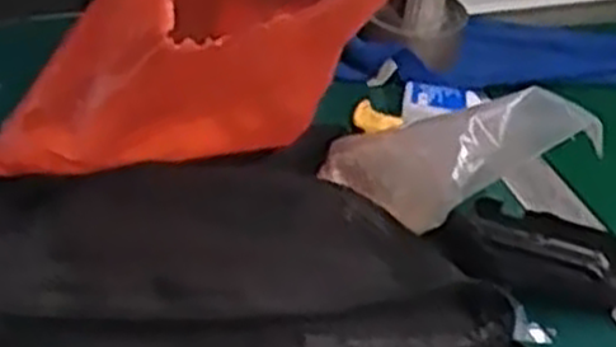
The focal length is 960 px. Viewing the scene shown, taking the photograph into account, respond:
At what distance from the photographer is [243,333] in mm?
499

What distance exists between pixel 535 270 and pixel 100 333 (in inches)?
10.30

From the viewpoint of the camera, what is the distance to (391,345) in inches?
19.25

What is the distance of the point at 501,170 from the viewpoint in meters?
0.578

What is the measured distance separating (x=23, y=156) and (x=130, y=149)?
8.7 cm

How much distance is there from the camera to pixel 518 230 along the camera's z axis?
59.0 cm

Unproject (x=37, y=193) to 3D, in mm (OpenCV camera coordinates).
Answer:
(-161, 12, 571)

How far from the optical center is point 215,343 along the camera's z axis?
495 mm

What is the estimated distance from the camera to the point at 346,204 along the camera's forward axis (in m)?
0.560

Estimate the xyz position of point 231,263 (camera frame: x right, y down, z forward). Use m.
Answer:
(-0.042, 0.049, 0.525)

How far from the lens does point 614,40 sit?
0.861 meters

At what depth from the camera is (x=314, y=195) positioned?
563 millimetres

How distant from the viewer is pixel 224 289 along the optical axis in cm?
51.8

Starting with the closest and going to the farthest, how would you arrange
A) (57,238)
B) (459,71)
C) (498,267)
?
(57,238), (498,267), (459,71)

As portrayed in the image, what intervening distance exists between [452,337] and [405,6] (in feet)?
1.109

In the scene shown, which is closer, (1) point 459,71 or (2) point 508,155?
(2) point 508,155

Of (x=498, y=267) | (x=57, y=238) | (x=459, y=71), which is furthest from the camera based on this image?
(x=459, y=71)

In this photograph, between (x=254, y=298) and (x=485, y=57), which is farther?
(x=485, y=57)

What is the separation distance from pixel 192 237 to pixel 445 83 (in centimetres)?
28.1

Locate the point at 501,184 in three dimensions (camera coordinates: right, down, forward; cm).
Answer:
(11.8, 0.7, 59.3)

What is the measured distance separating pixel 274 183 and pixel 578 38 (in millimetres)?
400

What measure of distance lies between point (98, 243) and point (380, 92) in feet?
0.990

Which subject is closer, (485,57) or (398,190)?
(398,190)
